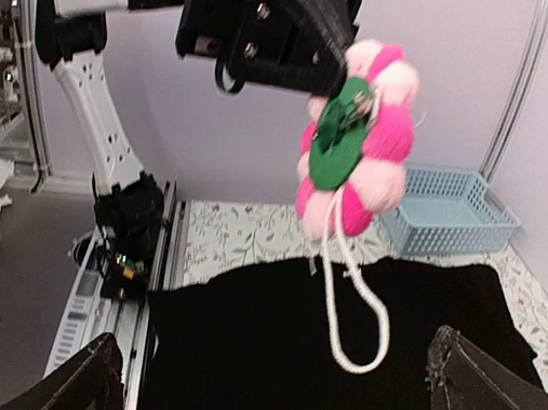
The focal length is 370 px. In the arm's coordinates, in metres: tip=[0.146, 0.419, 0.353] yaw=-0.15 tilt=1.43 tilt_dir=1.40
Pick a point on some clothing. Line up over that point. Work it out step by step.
Clothing: pixel (243, 359)
Where the gripper would land: below the picture
Error right in the picture ≈ 0.012 m
Error up in the picture ≈ 0.180 m
Picture right, in the arm's axes = (cos(yaw), sin(yaw)) = (cos(-0.15), sin(-0.15)) = (0.989, -0.149)
Picture up, in the arm's axes = (-sin(yaw), cos(yaw)) = (0.149, 0.989)
Move = error right × picture right + error up × picture up = 0.012 × (0.989, -0.149) + 0.180 × (0.149, 0.989) = (0.039, 0.176) m
Target = tip + move = (0.146, 0.419) + (0.039, 0.176) = (0.185, 0.595) m
Length of the move = √(0.039² + 0.176²) = 0.180 m
Already lined up (within 0.02 m)? 0.180 ≥ 0.02, so no
